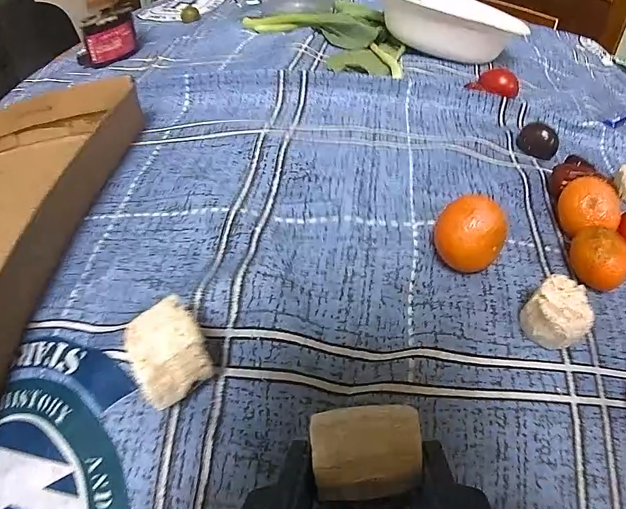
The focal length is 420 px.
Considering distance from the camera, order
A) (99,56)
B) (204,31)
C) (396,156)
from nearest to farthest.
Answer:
(396,156), (99,56), (204,31)

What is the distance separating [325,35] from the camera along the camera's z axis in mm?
372

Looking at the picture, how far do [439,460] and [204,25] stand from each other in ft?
1.65

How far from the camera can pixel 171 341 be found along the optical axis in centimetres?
12.7

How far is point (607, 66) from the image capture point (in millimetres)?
414

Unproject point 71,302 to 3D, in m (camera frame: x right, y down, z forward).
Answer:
(-0.113, 0.016, 0.171)

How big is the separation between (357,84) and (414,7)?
0.343ft

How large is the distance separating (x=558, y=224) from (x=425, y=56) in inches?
8.86

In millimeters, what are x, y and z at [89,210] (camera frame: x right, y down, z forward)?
(-127, -30, 214)

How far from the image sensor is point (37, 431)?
13.0cm

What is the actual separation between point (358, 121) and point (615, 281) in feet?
0.58

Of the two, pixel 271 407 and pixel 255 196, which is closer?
pixel 271 407

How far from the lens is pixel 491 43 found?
12.43 inches

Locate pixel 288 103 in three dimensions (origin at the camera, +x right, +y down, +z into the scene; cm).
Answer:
(-1.9, -10.6, 27.9)

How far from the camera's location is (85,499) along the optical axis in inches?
4.44

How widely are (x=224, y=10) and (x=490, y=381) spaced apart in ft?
1.74

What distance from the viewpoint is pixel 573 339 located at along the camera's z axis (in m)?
0.14

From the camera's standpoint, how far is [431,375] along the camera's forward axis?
0.14 metres

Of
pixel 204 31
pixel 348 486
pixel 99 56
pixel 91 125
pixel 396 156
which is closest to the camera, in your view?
pixel 348 486

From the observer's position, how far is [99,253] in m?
0.19

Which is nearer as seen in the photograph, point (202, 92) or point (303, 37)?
point (202, 92)

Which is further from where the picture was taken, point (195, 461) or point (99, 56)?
point (99, 56)

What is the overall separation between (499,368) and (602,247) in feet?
0.26
